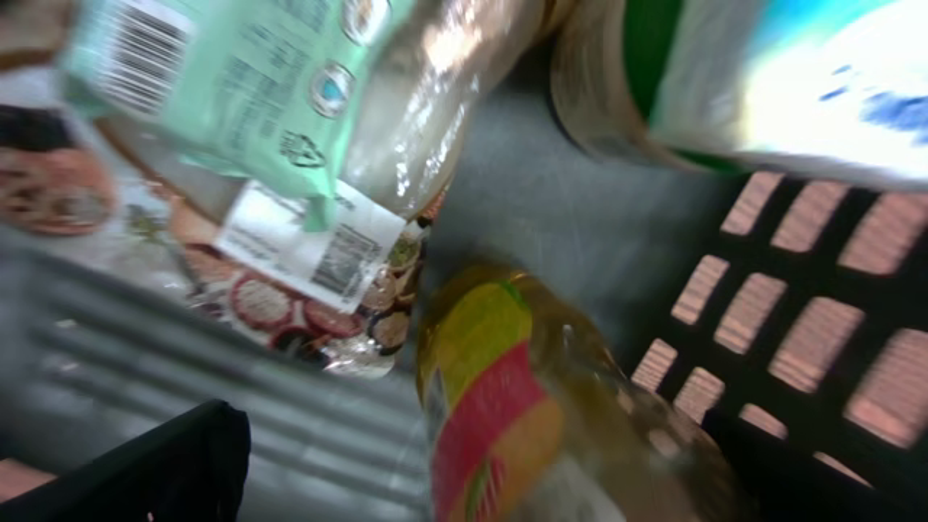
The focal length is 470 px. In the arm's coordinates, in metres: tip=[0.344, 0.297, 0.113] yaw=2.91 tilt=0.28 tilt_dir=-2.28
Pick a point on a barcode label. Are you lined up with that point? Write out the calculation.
Barcode label: at (152, 28)
Going straight down, the gripper lands at: (433, 303)
Error right in the picture ≈ -0.071 m
Error up in the picture ≈ 0.084 m
Picture right, in the arm's axes = (cos(yaw), sin(yaw)) = (cos(2.91), sin(2.91)) = (-0.973, 0.230)
Picture up, in the arm's axes = (-sin(yaw), cos(yaw)) = (-0.230, -0.973)
Move = error right × picture right + error up × picture up = -0.071 × (-0.973, 0.230) + 0.084 × (-0.230, -0.973) = (0.050, -0.098) m
New position = tip + move = (0.344, 0.297) + (0.050, -0.098) = (0.394, 0.199) m
Distance to move = √(0.050² + (-0.098)²) = 0.110 m
Lined up (within 0.02 m)? 0.110 ≥ 0.02, so no
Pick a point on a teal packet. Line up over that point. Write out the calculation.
Teal packet: at (237, 74)
Going straight down, the gripper lands at: (433, 303)
Error right in the picture ≈ -0.051 m
Error up in the picture ≈ 0.074 m
Picture right, in the arm's axes = (cos(yaw), sin(yaw)) = (cos(2.91), sin(2.91)) = (-0.973, 0.230)
Picture up, in the arm's axes = (-sin(yaw), cos(yaw)) = (-0.230, -0.973)
Move = error right × picture right + error up × picture up = -0.051 × (-0.973, 0.230) + 0.074 × (-0.230, -0.973) = (0.033, -0.084) m
New position = tip + move = (0.344, 0.297) + (0.033, -0.084) = (0.377, 0.213) m
Distance to move = √(0.033² + (-0.084)²) = 0.090 m
Lined up to begin with (within 0.02 m)? 0.090 ≥ 0.02, so no
